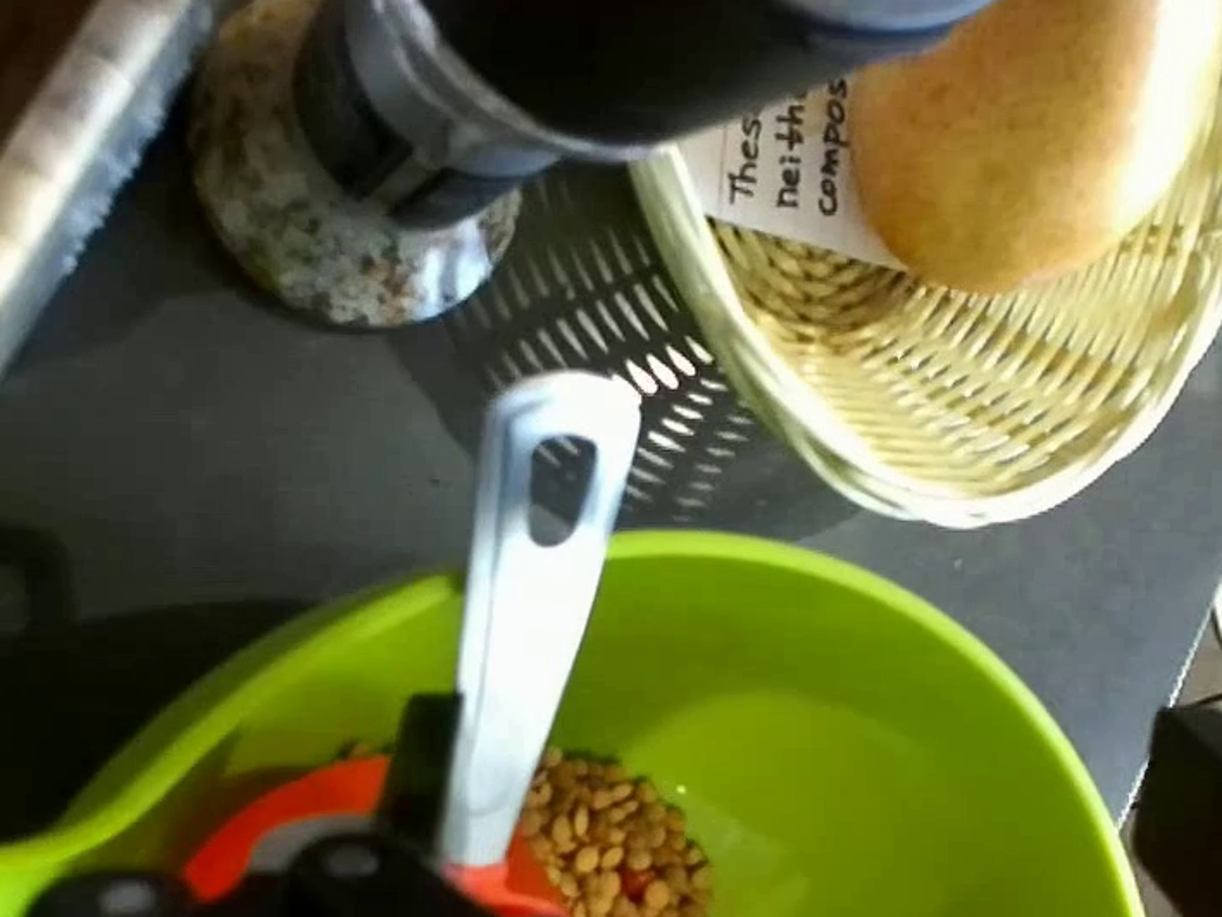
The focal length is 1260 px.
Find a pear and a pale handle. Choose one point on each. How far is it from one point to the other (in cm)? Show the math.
Pear: pixel (1024, 166), depth: about 22.3 cm
Pale handle: pixel (543, 597), depth: about 15.0 cm
Offset across the image: about 11.3 cm
Depth offset = 22.3 - 15.0 = 7.3 cm
Distance = sqrt(offset across the image^2 + depth offset^2) = sqrt(11.3^2 + 7.3^2) = 13.5 cm
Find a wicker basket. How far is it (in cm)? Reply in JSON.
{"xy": [974, 509], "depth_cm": 23.5}
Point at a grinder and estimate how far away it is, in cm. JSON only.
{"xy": [352, 183], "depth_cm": 19.1}
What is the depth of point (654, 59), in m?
0.117
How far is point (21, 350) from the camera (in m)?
0.211
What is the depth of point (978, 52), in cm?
21.6
